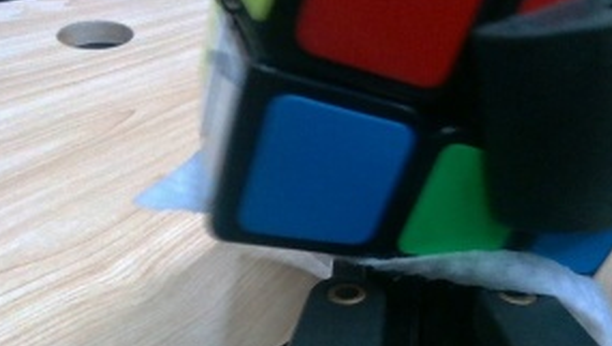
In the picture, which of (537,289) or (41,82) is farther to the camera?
(41,82)

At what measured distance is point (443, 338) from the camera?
0.293 feet

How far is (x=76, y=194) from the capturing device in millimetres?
234

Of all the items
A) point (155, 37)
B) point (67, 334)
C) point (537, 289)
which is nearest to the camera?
point (537, 289)

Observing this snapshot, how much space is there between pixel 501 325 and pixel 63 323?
0.17 metres

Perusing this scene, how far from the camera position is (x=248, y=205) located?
0.225 ft

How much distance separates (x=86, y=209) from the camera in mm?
226

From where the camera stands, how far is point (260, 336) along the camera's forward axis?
0.18 meters

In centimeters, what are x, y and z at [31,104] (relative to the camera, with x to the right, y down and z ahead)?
(-15.7, -3.9, 29.0)

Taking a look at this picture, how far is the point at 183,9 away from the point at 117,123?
0.18 metres

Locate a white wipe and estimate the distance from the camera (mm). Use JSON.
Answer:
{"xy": [507, 269], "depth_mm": 85}

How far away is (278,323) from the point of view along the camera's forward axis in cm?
18.3

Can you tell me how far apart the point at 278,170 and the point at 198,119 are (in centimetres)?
23.4

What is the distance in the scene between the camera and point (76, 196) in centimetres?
23.3

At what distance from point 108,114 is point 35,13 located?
156 millimetres

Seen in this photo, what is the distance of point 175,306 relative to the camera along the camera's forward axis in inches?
7.36

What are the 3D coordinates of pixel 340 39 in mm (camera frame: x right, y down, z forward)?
(4, -16, 59)

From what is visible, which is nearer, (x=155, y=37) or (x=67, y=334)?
(x=67, y=334)
